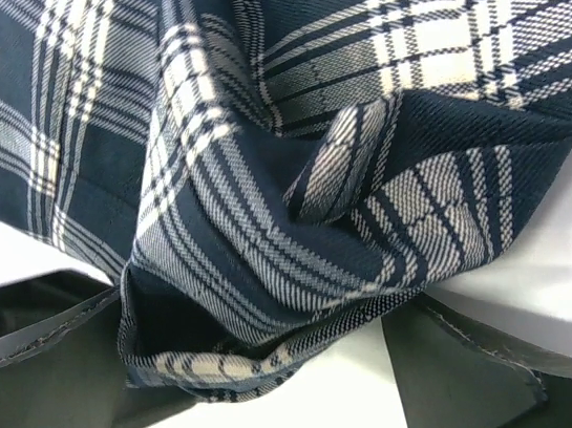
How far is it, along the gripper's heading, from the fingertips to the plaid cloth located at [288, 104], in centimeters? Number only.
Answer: 2.3
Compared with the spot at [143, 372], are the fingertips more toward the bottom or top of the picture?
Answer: Top
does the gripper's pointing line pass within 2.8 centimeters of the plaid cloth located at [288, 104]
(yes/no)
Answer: No
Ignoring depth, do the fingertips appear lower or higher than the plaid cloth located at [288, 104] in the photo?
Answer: Lower
